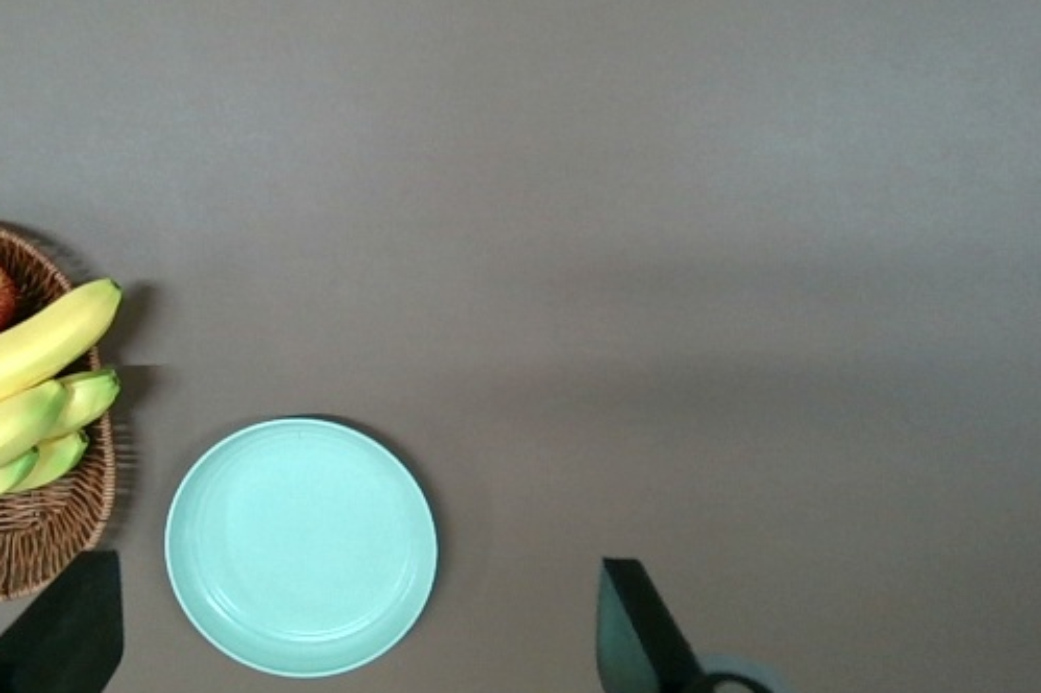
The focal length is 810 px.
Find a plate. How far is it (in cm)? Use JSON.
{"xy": [303, 547], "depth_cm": 60.9}
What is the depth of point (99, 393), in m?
0.541
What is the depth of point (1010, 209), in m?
0.574
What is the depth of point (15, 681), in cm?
11.3
